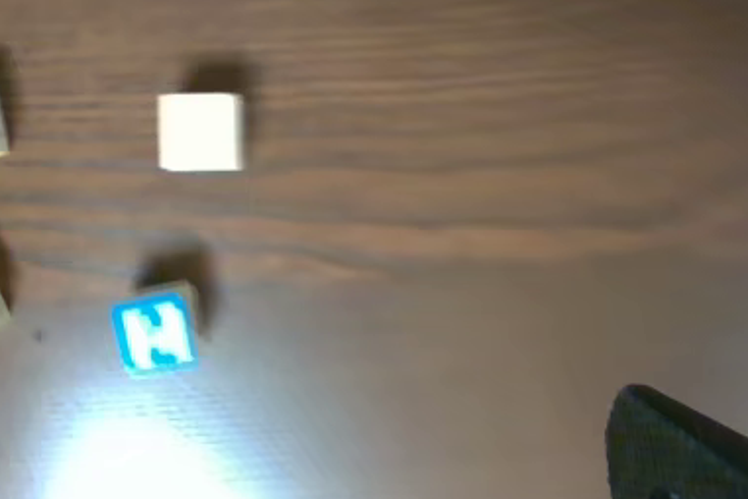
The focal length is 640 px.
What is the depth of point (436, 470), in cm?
29.6
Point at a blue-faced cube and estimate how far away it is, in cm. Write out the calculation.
Position in the image: (156, 317)
Endpoints: (150, 290), (165, 371)
Size in the image = √((165 - 150)² + (371 - 290)²) = 82 px
True size ≈ 3.4 cm
Distance = focal length · true size / size in the image = 640 · 3.4 / 82 = 26.5 cm
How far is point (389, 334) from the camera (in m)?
0.293
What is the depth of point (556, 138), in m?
0.288
